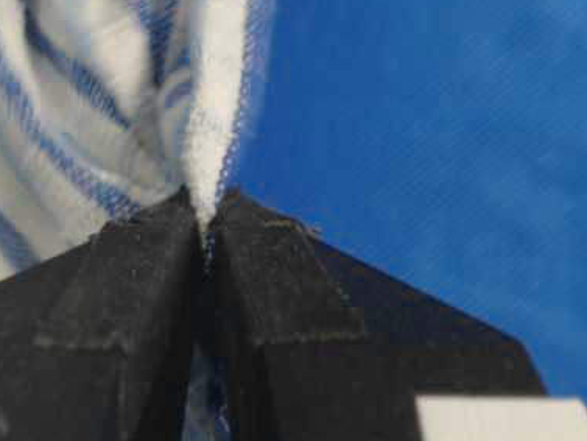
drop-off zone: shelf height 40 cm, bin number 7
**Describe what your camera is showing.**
Black gripper jaws are pinching a white cloth with blue stripes, with a plain blue surface beside it and a small pale patch in the bottom right corner.

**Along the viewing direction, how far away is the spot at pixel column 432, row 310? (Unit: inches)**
4.1 in

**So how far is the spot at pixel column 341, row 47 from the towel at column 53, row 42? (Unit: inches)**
2.5 in

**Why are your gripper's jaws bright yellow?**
They're black, not yellow.

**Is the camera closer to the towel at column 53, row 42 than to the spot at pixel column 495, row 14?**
yes

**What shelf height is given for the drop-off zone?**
The shelf height given for the drop-off zone is 40 cm.

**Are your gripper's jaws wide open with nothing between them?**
No, some striped cloth is pinched between them.

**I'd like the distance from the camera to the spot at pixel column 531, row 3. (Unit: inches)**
8.2 in

